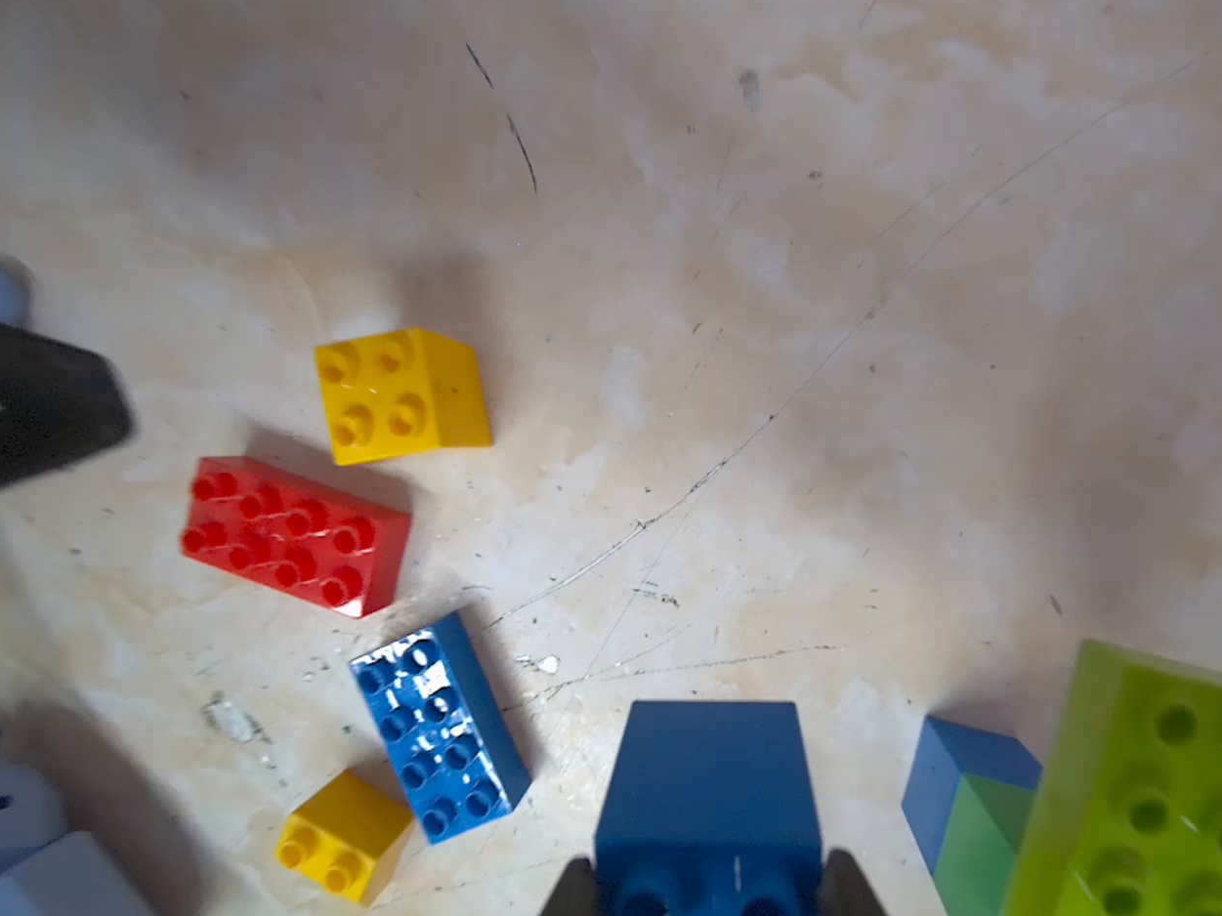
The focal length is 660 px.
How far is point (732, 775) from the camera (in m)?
0.105
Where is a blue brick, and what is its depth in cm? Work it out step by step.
Location: (710, 869)
Endpoints: (595, 876), (821, 878)
Size in pixels = √((821 - 595)² + (878 - 876)²) = 226 px
True size ≈ 3.1 cm
Distance from the camera = focal length × true size / size in pixels = 660 × 3.1 / 226 = 9.1 cm
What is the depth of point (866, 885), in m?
0.088
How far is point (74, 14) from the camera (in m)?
0.215
